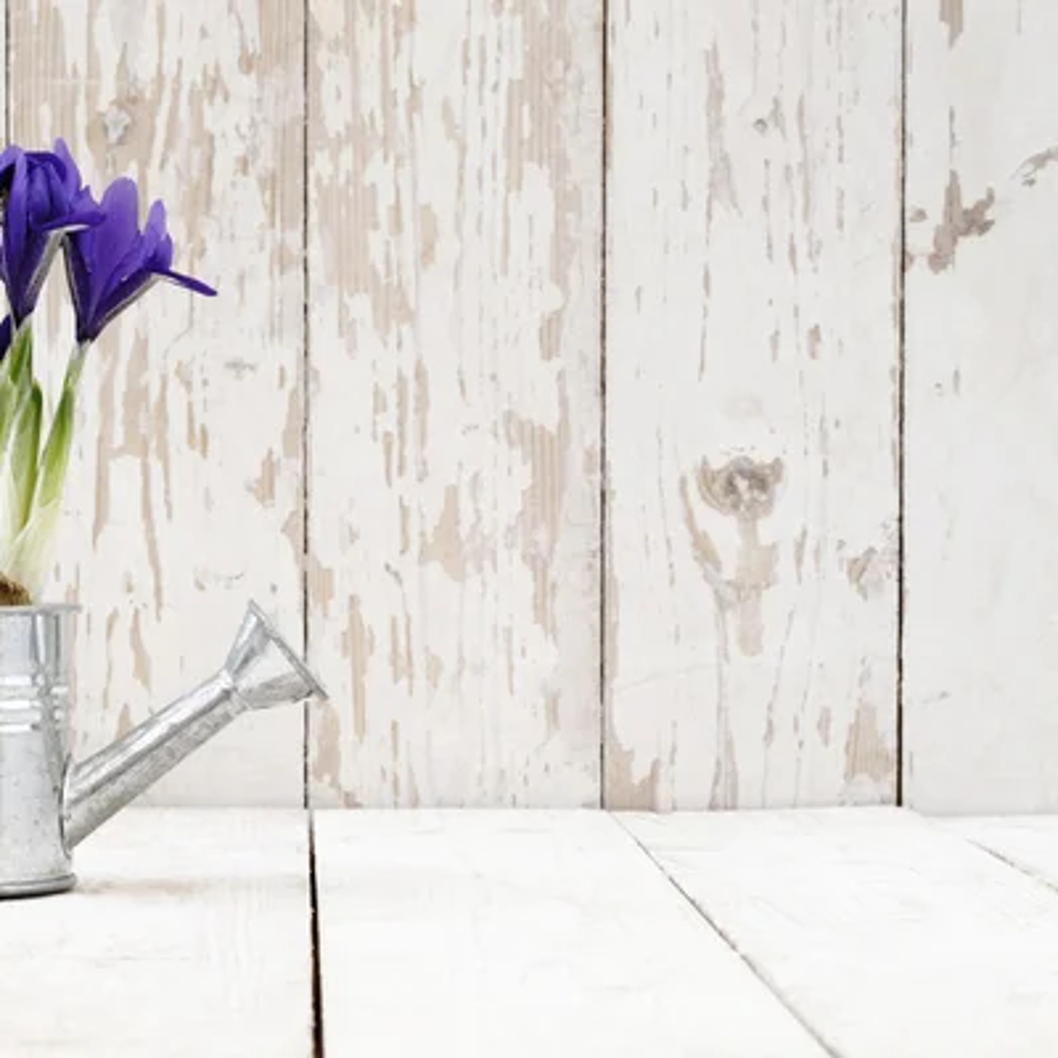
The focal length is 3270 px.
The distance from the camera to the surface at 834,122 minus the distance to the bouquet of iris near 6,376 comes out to 191 mm.
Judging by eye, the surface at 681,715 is 1114 mm from the camera.
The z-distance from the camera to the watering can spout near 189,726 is 924 mm.
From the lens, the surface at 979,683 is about 1117 mm away.
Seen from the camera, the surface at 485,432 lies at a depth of 1109 mm.
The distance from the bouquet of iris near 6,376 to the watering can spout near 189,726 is 111 mm.
